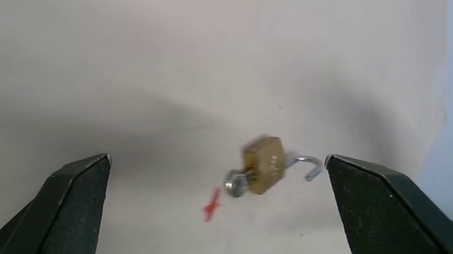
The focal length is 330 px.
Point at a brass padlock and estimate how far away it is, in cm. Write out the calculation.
Pixel: (266, 160)
Edges: (263, 137), (275, 182)
Size in the image = √((275 - 263)² + (182 - 137)²) = 47 px
Actual size ≈ 2.5 cm
Depth = focal length × actual size / size in the image = 330 × 2.5 / 47 = 17.6 cm
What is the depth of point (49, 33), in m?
0.09
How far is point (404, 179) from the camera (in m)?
0.07
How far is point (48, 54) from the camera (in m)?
0.09
